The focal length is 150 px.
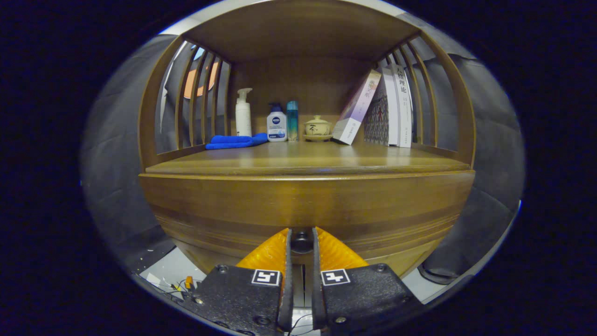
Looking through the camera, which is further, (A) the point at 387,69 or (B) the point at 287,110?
(B) the point at 287,110

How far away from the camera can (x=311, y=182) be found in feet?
0.456

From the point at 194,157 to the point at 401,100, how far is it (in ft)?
1.570

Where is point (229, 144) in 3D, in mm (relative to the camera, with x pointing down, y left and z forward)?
(-70, 179, 330)

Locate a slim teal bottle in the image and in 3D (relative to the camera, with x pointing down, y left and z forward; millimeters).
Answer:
[292,120], at (-169, 32, 428)

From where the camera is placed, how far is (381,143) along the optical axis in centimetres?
34.6

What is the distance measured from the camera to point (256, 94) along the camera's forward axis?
431mm

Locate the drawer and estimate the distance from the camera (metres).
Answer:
(303, 205), 0.145 metres

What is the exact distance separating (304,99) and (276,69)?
172mm

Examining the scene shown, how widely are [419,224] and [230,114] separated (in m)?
0.608

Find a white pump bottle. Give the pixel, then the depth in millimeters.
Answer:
(243, 114), 385 millimeters

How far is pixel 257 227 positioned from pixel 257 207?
30mm

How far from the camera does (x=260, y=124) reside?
46.6cm

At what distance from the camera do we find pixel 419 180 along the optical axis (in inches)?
5.35

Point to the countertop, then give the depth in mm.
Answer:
(307, 161), 173 mm

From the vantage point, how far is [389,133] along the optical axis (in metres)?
0.302

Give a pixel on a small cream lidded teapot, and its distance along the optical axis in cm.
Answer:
[317,127], 38.4 cm

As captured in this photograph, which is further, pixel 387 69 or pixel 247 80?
pixel 247 80

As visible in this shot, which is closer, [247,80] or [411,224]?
[411,224]

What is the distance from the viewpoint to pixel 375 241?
158mm

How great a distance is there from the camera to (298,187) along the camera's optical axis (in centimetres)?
14.1

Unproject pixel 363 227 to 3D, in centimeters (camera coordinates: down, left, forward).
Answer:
(7.5, -7.0, 15.1)

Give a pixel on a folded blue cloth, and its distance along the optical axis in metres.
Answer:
(235, 141), 0.337 metres
